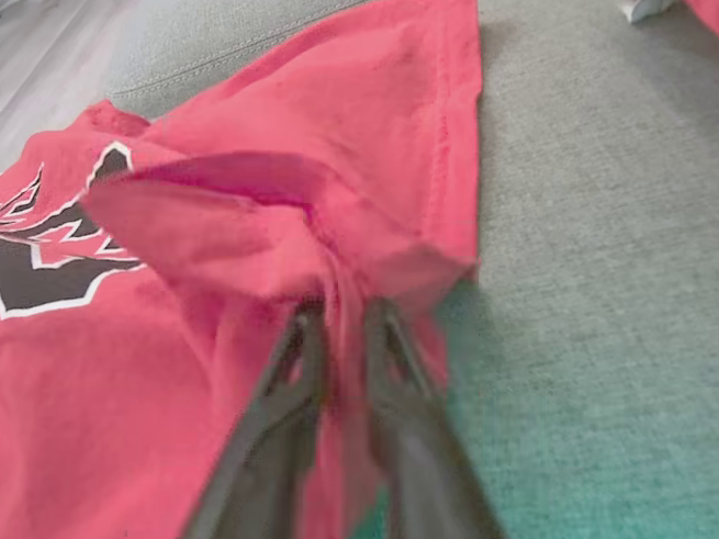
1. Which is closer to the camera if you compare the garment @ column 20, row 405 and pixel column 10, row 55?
The garment @ column 20, row 405.
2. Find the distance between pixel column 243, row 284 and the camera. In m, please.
Approx. 0.106 metres.
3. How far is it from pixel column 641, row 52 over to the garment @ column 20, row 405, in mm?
Approx. 215 millimetres.
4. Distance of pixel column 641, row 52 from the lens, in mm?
Approx. 183 millimetres.
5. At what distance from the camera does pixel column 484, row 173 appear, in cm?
Approx. 16.4 centimetres.
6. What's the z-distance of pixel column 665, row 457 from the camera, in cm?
Approx. 10.1 centimetres.
